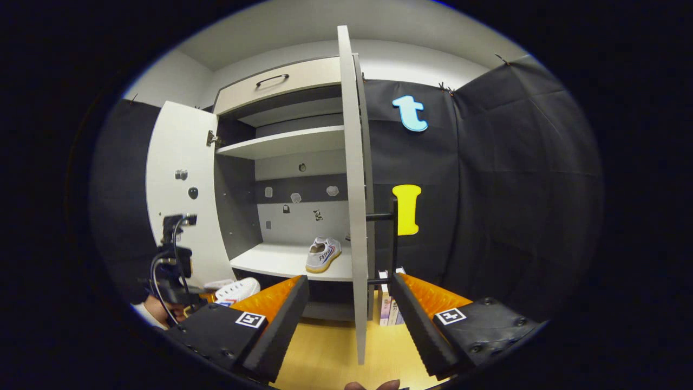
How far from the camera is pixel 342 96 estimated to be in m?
0.153

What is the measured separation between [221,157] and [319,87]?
1.419 ft

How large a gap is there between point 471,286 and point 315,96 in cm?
132.7

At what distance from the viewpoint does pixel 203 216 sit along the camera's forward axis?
39.3cm

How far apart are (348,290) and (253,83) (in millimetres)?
941

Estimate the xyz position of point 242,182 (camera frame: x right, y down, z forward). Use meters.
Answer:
(-0.443, -0.078, 0.632)

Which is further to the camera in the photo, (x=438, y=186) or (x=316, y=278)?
(x=438, y=186)

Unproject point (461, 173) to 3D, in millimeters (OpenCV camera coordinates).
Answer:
(719, -188, 925)

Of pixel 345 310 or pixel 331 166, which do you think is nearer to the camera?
pixel 345 310

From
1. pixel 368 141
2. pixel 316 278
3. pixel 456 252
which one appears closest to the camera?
pixel 368 141

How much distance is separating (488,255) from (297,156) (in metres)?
1.121

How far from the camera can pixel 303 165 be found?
2.332 ft

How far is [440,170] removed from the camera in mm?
941

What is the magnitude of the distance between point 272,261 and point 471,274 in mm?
1079

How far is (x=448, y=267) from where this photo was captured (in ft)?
3.270

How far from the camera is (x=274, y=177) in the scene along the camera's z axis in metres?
0.724

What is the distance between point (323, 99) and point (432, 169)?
76.0cm

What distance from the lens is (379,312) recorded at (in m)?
0.573

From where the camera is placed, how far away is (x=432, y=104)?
90.6cm

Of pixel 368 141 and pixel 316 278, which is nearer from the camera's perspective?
pixel 368 141

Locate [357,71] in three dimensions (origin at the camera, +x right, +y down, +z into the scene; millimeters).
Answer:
(29, -427, 380)

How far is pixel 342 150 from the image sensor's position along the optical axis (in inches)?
27.20

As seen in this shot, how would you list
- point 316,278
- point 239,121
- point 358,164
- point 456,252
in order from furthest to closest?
1. point 456,252
2. point 239,121
3. point 316,278
4. point 358,164
